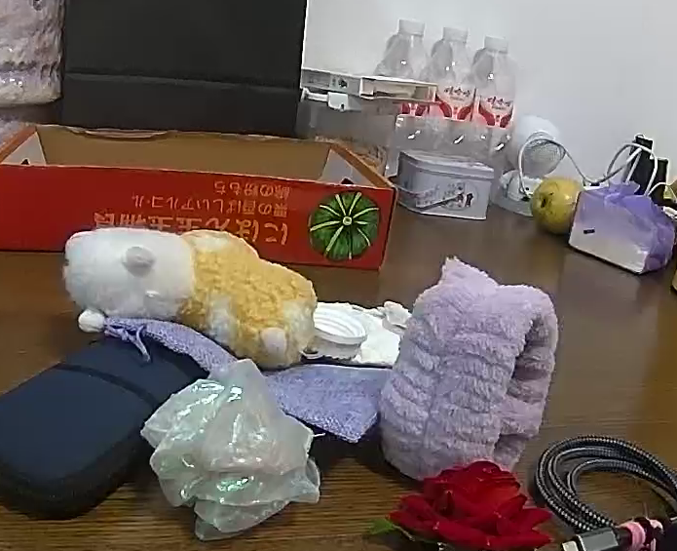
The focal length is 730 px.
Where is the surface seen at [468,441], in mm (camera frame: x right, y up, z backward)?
(55, -66, -291)

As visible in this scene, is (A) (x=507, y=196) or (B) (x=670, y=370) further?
(A) (x=507, y=196)

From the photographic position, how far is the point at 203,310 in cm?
37.6

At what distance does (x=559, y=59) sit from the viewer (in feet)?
3.24

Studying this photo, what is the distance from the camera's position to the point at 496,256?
73.0cm

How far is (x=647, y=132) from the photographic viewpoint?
106.5cm

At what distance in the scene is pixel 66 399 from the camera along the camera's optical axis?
29.2 centimetres

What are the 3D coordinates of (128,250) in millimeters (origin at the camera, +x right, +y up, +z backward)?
(-103, 14, -347)

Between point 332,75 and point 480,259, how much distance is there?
10.91 inches

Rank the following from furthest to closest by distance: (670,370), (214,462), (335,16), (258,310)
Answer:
(335,16) → (670,370) → (258,310) → (214,462)

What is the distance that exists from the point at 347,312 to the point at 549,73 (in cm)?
70.7

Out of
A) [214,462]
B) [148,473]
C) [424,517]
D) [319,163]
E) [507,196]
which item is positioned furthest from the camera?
[507,196]

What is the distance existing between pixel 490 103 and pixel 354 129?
0.21 m

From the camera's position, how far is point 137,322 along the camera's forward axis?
1.149 ft

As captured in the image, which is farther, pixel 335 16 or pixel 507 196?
pixel 507 196

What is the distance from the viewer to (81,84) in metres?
0.73

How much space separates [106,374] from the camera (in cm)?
31.3

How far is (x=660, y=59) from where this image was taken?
103.1 centimetres

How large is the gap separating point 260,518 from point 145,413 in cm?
7.3

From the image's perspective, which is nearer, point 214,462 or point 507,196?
point 214,462

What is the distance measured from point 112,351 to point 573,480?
0.766 feet

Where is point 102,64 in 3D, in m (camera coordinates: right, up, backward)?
(-0.242, 0.232, -0.729)

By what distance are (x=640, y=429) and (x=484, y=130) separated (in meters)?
0.59
